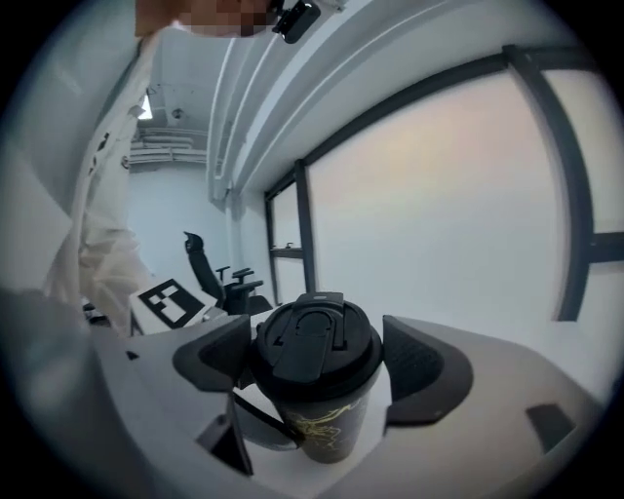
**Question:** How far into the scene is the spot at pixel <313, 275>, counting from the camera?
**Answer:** 131 centimeters

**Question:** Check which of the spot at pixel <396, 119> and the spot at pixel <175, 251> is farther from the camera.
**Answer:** the spot at pixel <175, 251>

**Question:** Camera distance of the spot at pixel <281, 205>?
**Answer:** 176 centimeters

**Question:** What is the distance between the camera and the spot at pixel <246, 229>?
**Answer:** 208 centimeters

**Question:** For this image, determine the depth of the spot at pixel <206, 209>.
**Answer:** 239 centimeters

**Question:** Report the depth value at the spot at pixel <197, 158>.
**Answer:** 204 centimeters

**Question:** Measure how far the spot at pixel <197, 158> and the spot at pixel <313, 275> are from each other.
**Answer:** 291 centimeters

